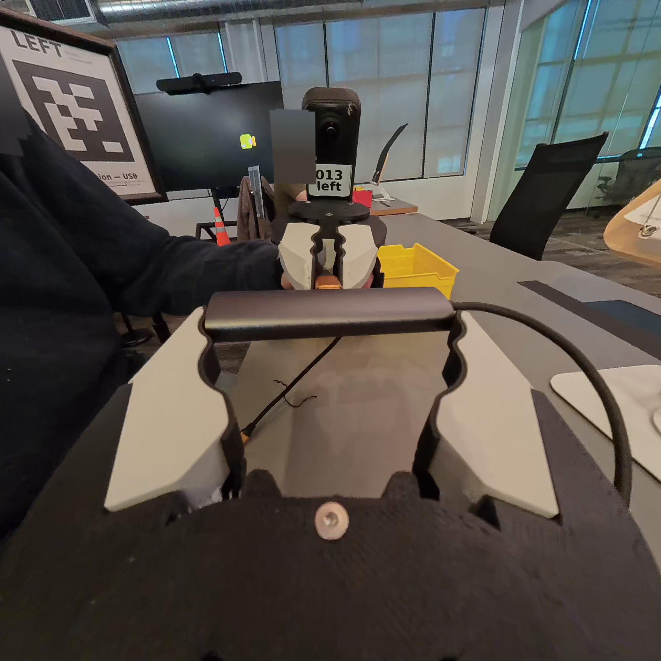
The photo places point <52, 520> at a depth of 0.05 meters.
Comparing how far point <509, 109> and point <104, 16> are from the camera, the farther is point <509, 109>.
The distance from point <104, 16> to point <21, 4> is 0.85 meters.
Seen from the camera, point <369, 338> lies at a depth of 0.47 meters.
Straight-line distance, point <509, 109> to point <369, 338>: 5.53 meters.
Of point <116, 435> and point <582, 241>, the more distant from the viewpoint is point <582, 241>.
